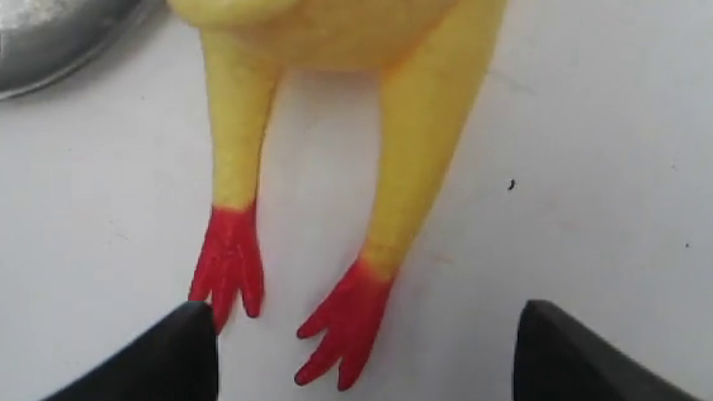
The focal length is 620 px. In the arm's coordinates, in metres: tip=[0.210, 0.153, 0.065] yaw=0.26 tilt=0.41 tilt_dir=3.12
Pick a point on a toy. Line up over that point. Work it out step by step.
Toy: at (402, 1)
Where the gripper would land: (454, 259)
Offset right in the image ≈ -0.006 m
Offset up in the image ≈ 0.072 m
Image right, in the arm's axes = (cos(yaw), sin(yaw)) = (cos(0.26), sin(0.26)) = (0.966, 0.257)
Image up, in the arm's axes = (-sin(yaw), cos(yaw)) = (-0.257, 0.966)
Move = offset right · image right + offset up · image up = -0.006 · (0.966, 0.257) + 0.072 · (-0.257, 0.966) = (-0.024, 0.068) m
Target = tip + move = (0.210, 0.153) + (-0.024, 0.068) = (0.186, 0.221) m
Distance to move = √((-0.024)² + 0.068²) = 0.072 m
Lined up to begin with (within 0.02 m)? 0.072 ≥ 0.02, so no
